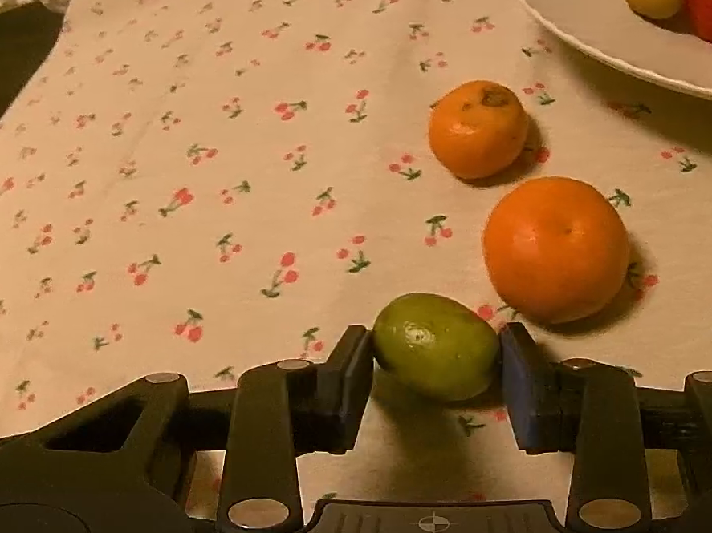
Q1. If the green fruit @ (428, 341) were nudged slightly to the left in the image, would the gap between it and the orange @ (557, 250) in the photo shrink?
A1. No

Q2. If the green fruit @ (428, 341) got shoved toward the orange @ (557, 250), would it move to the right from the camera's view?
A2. Yes

